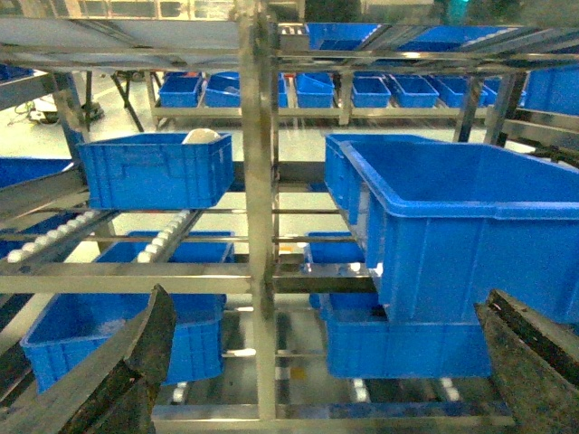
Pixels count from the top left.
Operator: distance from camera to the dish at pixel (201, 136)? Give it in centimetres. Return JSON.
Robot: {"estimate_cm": 117.9}
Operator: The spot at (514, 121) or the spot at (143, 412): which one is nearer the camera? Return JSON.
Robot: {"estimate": "spot at (143, 412)"}
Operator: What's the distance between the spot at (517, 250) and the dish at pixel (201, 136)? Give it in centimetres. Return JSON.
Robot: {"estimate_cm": 99.1}
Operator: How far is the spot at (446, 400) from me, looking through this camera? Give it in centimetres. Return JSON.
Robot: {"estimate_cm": 88.5}
